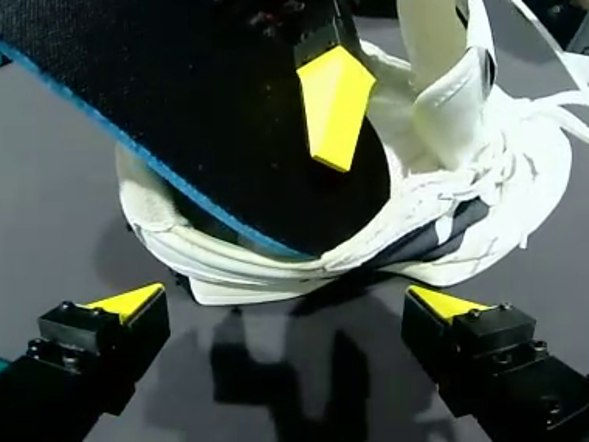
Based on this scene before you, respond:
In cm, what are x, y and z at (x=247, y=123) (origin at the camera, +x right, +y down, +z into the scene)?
(-1.4, -2.9, 9.4)

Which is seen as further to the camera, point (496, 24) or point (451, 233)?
point (496, 24)

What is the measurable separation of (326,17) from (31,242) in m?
0.283

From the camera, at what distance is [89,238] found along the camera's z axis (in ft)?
0.719

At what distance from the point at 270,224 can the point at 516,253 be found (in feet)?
0.685

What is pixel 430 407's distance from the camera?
0.573 feet

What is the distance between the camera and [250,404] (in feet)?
0.593

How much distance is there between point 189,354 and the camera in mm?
191

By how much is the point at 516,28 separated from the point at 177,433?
556mm

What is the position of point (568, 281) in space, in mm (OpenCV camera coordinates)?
(220, 60, 196)

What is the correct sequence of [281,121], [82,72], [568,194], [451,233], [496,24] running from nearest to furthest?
[82,72] < [281,121] < [451,233] < [568,194] < [496,24]

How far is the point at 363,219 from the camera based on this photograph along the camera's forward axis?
13.1 centimetres

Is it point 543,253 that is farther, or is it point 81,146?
point 81,146

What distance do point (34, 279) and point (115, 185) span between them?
0.111 meters

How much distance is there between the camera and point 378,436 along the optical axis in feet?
0.557

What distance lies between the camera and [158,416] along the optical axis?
0.576 feet

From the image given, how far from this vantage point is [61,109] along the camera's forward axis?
0.878ft

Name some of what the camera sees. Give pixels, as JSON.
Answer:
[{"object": "shoe", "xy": [496, 193]}]
